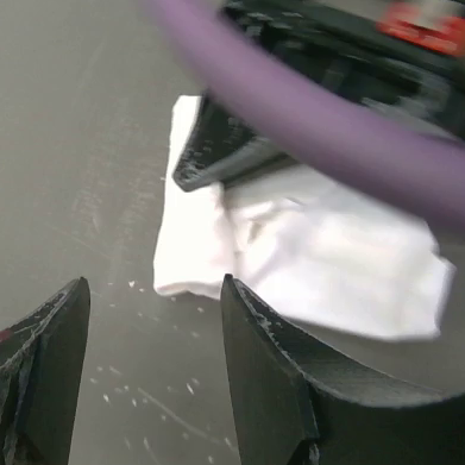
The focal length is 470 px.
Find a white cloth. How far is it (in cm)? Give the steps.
Position in the image: (337, 261)
Opposite edges: (166, 193), (436, 248)
Size in the image = √((436 - 166)² + (248 - 193)²) = 276 px
True size ≈ 12.5 cm
Distance from the camera = focal length · true size / size in the image = 470 · 12.5 / 276 = 21.3 cm
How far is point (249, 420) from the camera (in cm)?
10.6
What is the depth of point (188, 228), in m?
0.21
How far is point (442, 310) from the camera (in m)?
0.21
